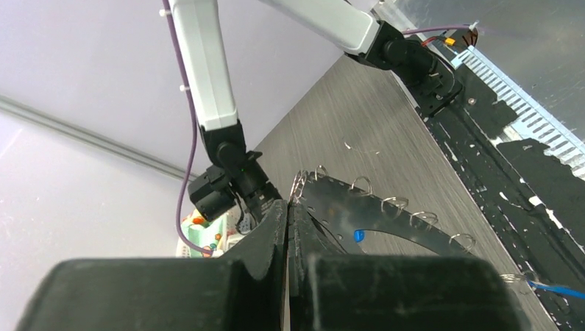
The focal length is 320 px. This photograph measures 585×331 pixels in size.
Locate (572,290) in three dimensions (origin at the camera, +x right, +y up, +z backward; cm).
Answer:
(27.9, -12.4, -31.2)

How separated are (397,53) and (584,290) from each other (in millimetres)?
371

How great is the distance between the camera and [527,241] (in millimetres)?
356

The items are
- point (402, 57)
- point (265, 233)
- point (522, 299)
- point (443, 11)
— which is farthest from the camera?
point (443, 11)

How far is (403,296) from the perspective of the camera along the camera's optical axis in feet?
0.105

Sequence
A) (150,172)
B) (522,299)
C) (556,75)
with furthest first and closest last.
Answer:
(150,172), (556,75), (522,299)

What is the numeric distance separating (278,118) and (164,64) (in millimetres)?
348

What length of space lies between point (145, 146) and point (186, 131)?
14.8 cm

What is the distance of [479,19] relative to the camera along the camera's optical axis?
0.529 metres

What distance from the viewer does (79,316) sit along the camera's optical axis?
31 millimetres

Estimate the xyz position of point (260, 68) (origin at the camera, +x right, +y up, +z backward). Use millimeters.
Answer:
(-85, 261, -861)

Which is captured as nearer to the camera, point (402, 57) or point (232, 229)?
point (402, 57)

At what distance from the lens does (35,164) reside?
2.657 feet

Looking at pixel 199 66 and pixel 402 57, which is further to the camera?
pixel 402 57

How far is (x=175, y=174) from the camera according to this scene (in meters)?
1.082

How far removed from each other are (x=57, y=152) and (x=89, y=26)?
14.11 inches

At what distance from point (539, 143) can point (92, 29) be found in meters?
0.902

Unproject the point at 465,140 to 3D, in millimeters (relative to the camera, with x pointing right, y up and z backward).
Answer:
(253, 37, -464)

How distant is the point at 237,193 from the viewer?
0.512 meters

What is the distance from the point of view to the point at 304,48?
32.91 inches

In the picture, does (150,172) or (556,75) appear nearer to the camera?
(556,75)

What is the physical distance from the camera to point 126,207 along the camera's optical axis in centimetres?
90.3

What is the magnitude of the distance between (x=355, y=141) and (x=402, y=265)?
63.6 cm
